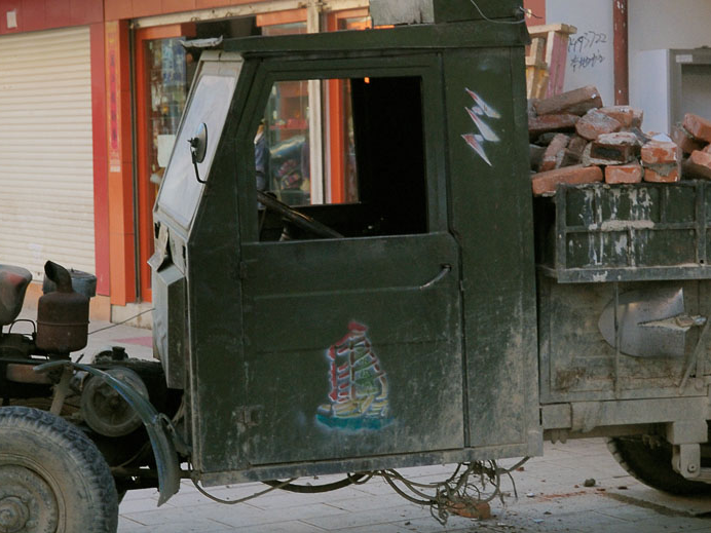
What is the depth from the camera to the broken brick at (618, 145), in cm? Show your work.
Edge pixels: (590, 149), (641, 146)
Real size across the view ≈ 19.8 cm
Size in pixels = √((641 - 590)² + (149 - 146)²) = 51 px
Focal length ≈ 1510 px
Distance from the camera = focal length · real size / size in pixels = 1510 · 19.8 / 51 = 586.2 cm
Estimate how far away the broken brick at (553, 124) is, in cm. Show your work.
Edge pixels: (528, 122), (578, 119)
Real size across the view ≈ 20.3 cm
Size in pixels = √((578 - 528)² + (122 - 119)²) = 50 px
Distance from the camera = focal length · real size / size in pixels = 1510 · 20.3 / 50 = 613.1 cm
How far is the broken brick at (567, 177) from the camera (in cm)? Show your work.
Edge pixels: (531, 187), (602, 172)
Real size across the view ≈ 27.0 cm
Size in pixels = √((602 - 531)² + (187 - 172)²) = 73 px
Distance from the camera = focal length · real size / size in pixels = 1510 · 27.0 / 73 = 558.5 cm
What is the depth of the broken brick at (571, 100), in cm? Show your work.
Edge pixels: (535, 113), (600, 95)
Real size across the view ≈ 28.4 cm
Size in pixels = √((600 - 535)² + (113 - 95)²) = 67 px
Distance from the camera = focal length · real size / size in pixels = 1510 · 28.4 / 67 = 640.1 cm
